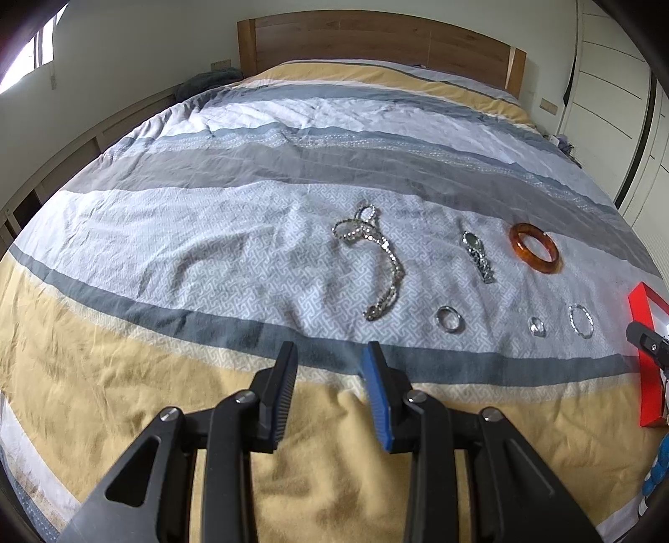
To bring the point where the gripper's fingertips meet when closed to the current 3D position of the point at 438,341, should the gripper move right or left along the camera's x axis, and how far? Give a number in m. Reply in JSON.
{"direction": "right", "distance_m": 0.074}

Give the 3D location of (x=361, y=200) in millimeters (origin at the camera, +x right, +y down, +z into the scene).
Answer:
(32, -85, 262)

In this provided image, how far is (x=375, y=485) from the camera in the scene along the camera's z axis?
0.104 m

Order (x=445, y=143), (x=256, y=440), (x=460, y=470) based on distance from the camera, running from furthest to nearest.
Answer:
(x=445, y=143), (x=460, y=470), (x=256, y=440)

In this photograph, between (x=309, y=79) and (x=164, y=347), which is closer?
(x=164, y=347)

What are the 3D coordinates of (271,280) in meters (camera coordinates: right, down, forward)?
(-0.046, 0.000, 0.193)

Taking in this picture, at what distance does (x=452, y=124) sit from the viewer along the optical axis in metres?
0.549

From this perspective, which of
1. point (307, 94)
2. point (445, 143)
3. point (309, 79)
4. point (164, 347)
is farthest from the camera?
point (309, 79)

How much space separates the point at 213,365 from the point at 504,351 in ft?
0.684

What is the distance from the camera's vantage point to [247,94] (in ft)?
2.582

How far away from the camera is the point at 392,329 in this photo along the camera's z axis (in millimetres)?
168

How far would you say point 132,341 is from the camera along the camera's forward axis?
0.506 feet

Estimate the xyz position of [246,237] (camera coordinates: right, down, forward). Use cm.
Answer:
(-7.7, -4.0, 22.3)

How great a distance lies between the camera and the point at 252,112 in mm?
543

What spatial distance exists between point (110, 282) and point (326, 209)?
23.8 centimetres

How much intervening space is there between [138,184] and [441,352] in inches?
18.66

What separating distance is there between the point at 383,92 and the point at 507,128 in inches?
19.94

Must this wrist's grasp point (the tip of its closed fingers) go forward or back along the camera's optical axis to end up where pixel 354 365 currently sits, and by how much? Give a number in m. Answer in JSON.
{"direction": "forward", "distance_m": 0.023}

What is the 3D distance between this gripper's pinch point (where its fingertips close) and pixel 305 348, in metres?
0.035

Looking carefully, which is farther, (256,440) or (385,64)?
(385,64)

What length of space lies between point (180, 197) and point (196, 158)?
0.141 metres

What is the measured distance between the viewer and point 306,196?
266mm

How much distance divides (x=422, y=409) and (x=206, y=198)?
30.1 cm

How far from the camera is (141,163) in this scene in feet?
1.219

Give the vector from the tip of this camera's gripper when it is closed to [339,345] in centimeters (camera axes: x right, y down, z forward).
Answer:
(0.5, 0.6, 3.1)

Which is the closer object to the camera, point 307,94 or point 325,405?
point 325,405

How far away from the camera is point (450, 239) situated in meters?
0.232
